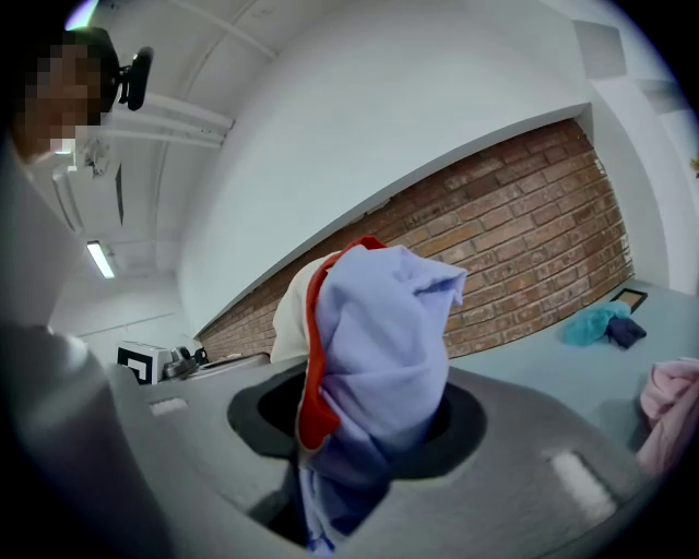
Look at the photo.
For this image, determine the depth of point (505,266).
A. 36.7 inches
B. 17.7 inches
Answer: B. 17.7 inches
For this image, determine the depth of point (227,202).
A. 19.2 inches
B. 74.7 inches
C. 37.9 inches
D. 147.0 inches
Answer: C. 37.9 inches
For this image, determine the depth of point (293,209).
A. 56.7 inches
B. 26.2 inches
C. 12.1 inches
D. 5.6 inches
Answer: B. 26.2 inches
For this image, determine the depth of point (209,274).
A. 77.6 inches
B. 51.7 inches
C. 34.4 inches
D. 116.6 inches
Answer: B. 51.7 inches
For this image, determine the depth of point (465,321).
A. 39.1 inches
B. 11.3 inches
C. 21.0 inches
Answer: C. 21.0 inches
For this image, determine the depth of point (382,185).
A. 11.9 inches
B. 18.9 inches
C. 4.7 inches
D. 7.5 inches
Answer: B. 18.9 inches
